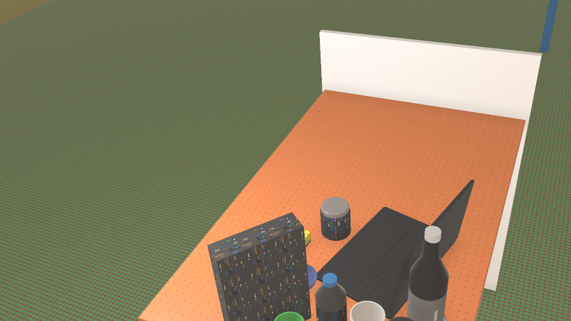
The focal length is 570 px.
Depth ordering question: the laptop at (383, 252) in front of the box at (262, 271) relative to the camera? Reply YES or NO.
NO
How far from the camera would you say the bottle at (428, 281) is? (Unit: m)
1.10 meters
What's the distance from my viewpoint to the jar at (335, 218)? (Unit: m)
1.45 meters
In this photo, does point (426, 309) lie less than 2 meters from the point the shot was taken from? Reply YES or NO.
YES
